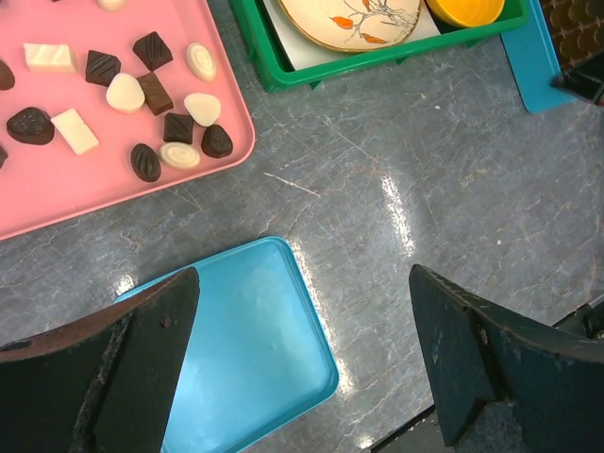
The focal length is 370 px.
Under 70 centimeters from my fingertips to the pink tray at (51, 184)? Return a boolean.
true
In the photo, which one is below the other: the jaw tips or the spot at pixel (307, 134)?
the jaw tips
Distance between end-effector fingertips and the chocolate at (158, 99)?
27.6 centimeters
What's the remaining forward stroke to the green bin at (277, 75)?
24.5 centimeters
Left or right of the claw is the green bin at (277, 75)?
left
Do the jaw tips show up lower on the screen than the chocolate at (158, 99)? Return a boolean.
true
